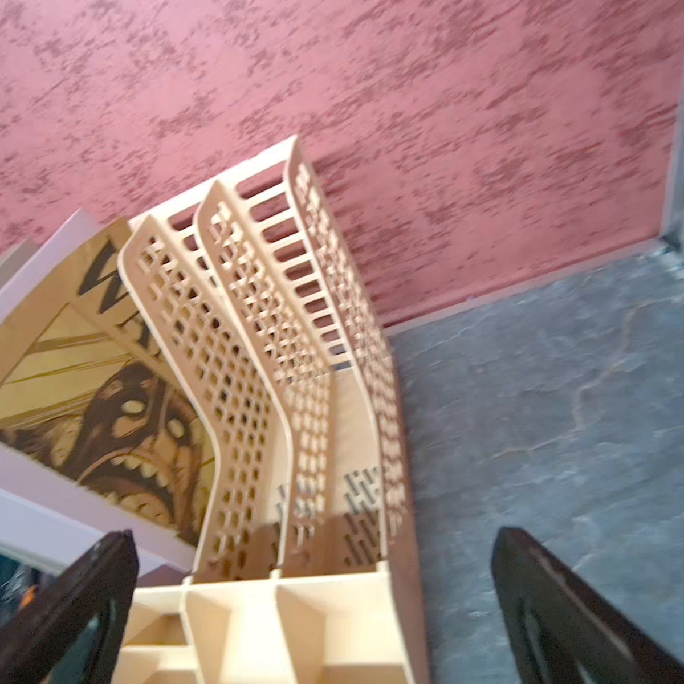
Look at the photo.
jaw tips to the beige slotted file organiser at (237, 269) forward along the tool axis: 30 cm
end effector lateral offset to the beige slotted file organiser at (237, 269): Left: 7 cm
